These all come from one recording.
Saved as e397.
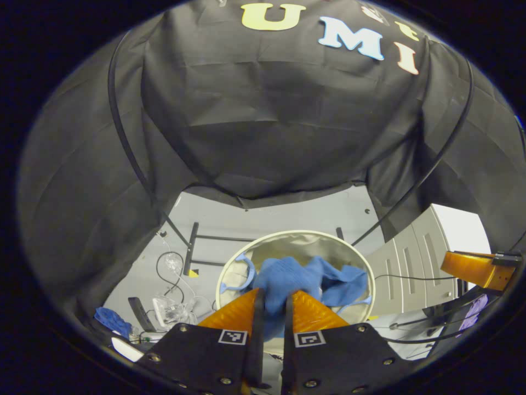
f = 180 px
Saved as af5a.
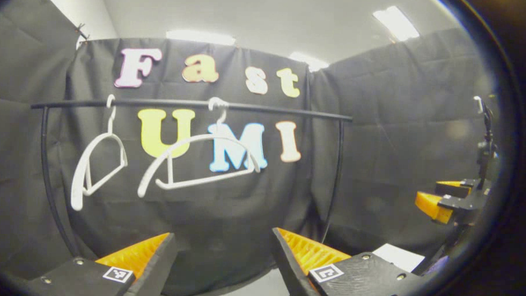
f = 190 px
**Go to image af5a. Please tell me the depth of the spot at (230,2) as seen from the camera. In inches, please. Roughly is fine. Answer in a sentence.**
From the lens, the spot at (230,2) is about 69 in away.

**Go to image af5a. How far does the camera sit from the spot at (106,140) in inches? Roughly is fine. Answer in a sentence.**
Relative to the camera, the spot at (106,140) sits at a depth of 28 in.

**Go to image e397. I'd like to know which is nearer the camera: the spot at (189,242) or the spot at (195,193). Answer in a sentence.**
Looking at the spot at (189,242) and the spot at (195,193), what sits nearer the lens is the spot at (189,242).

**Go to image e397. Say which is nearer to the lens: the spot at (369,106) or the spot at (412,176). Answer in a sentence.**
Of the spot at (369,106) and the spot at (412,176), the one in front from the camera's view is the spot at (369,106).

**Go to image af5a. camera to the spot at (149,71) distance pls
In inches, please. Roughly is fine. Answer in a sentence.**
The spot at (149,71) has a depth from the camera of 35 in.

